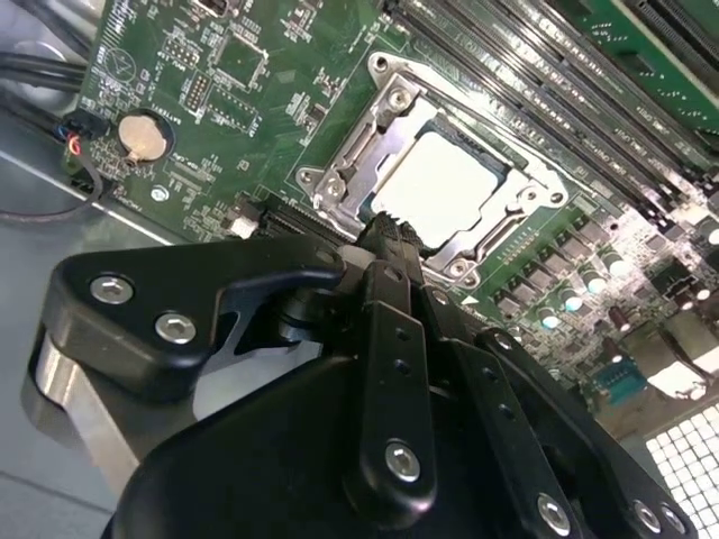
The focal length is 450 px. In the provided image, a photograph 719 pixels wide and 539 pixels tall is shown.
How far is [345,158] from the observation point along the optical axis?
183mm

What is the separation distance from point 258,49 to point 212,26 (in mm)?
18

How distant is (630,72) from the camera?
15.5 centimetres

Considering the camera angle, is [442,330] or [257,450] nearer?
[257,450]

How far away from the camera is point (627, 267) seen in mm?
202

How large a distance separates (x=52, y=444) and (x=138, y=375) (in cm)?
9.1

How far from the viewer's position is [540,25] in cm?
15.5

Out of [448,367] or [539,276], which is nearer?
[448,367]

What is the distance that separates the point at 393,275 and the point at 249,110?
0.337 ft

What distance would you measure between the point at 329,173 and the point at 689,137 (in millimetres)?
143

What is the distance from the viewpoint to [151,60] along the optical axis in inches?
6.80

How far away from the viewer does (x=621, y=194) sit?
0.186 m

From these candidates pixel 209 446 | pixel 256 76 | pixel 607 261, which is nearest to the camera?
pixel 209 446

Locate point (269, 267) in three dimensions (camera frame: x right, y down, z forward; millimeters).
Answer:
(-19, 0, 96)

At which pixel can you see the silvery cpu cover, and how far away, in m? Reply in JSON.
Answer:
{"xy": [348, 146], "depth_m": 0.182}

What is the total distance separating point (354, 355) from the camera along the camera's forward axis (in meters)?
0.090

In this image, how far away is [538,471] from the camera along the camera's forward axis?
7.1 cm

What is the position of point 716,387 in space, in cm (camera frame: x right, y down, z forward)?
(16.9, 5.7, 20.7)
